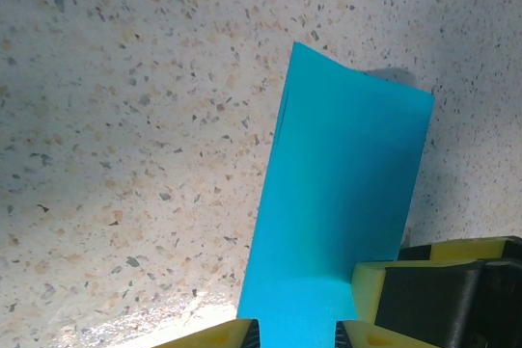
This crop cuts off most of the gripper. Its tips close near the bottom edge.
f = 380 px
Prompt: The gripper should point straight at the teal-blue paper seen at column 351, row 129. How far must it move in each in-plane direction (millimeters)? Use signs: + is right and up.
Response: 27, 17

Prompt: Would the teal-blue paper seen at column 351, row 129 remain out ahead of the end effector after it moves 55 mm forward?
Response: Yes.

